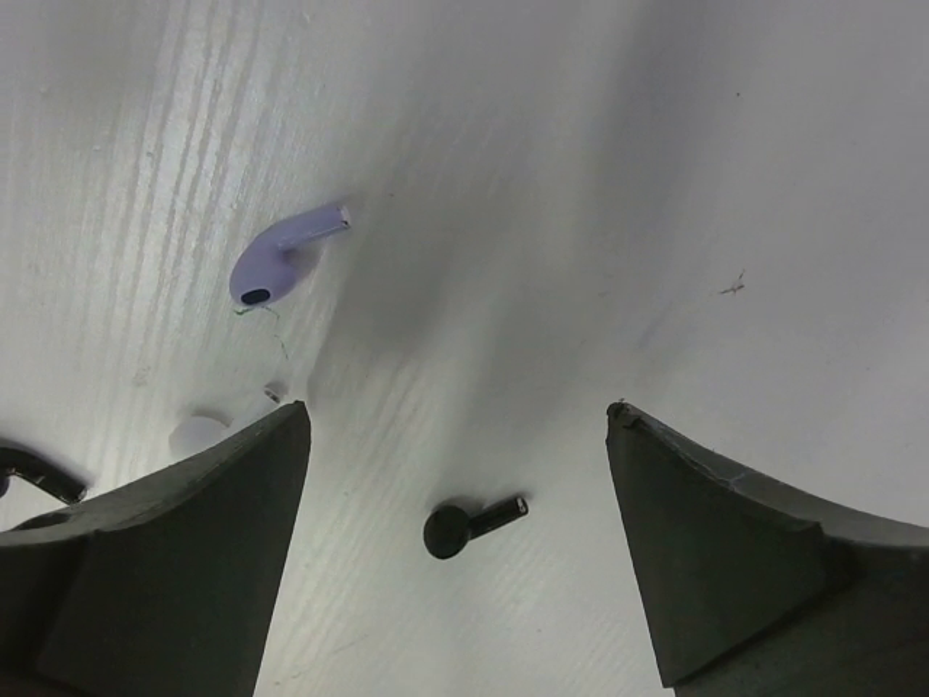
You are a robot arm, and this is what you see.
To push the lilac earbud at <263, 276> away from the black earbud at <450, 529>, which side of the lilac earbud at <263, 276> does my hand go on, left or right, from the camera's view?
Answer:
right
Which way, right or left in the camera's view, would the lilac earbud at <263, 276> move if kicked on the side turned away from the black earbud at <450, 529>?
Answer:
right
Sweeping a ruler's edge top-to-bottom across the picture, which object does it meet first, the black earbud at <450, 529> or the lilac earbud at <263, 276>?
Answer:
the lilac earbud
